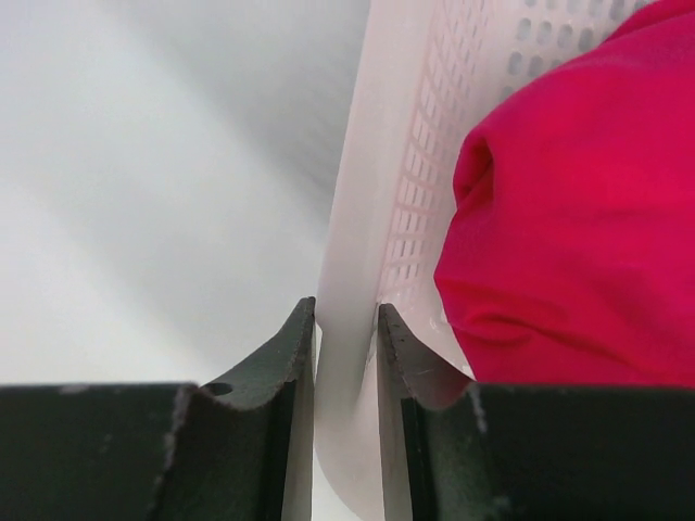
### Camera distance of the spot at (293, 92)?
9.7in

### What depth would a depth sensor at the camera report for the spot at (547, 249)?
6.4in

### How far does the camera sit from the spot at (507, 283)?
6.6in

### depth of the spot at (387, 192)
4.9in

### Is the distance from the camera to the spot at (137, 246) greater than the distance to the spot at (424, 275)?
yes

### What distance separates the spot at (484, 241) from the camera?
6.8in

